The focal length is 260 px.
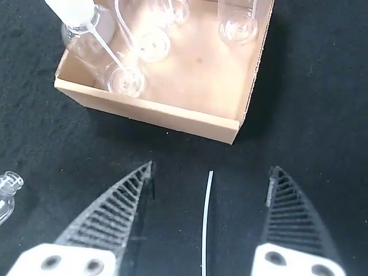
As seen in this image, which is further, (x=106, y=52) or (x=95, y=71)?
(x=95, y=71)

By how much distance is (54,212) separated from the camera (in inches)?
9.48

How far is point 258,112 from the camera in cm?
23.5

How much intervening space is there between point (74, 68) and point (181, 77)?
0.10 metres

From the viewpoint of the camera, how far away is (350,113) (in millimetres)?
222

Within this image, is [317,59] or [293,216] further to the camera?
[317,59]

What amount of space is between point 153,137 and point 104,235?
15.9 centimetres

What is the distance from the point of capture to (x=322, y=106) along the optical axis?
0.23m

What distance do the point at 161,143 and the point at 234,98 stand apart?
0.08 m

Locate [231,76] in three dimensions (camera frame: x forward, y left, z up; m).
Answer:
(0.247, -0.048, 0.055)

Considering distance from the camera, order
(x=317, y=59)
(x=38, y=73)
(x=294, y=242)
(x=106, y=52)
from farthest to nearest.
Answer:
1. (x=38, y=73)
2. (x=317, y=59)
3. (x=106, y=52)
4. (x=294, y=242)

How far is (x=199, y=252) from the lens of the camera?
0.21m

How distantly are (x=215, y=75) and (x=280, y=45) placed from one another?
0.218ft

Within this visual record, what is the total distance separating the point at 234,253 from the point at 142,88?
168mm

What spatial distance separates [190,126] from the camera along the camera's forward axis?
0.21 metres

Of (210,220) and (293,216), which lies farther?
(210,220)

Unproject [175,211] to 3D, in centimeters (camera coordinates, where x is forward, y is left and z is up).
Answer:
(22.5, 0.5, -6.6)

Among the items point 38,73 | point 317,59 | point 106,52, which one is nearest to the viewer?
point 106,52

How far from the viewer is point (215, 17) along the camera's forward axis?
26.4 cm

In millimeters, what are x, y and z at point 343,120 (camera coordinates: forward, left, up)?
(222, -138, 12)

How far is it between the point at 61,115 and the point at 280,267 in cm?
24.8

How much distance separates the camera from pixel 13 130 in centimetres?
26.9

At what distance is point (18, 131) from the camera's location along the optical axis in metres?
0.27
